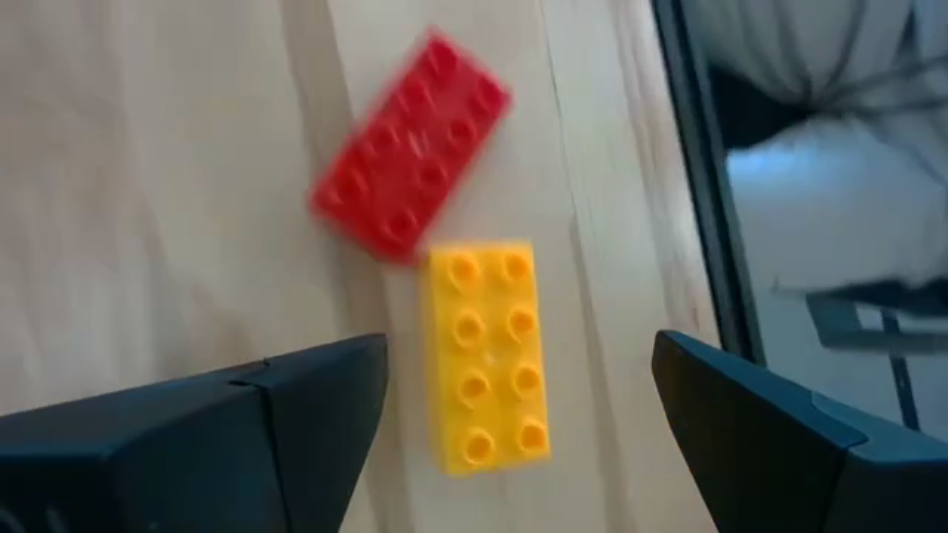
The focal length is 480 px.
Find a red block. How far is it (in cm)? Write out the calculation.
Pixel: (382, 190)
Edges: (370, 118), (458, 179)
Apparent size = √((458 - 370)² + (179 - 118)²) = 107 px
True size ≈ 2.9 cm
Distance from the camera = focal length × true size / apparent size = 480 × 2.9 / 107 = 13.0 cm
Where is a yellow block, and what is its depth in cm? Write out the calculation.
Pixel: (485, 354)
Edges: (474, 246), (493, 469)
Apparent size = √((493 - 474)² + (469 - 246)²) = 224 px
True size ≈ 6.0 cm
Distance from the camera = focal length × true size / apparent size = 480 × 6.0 / 224 = 12.9 cm
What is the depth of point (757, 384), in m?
0.076
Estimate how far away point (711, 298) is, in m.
0.189
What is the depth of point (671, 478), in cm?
17.4
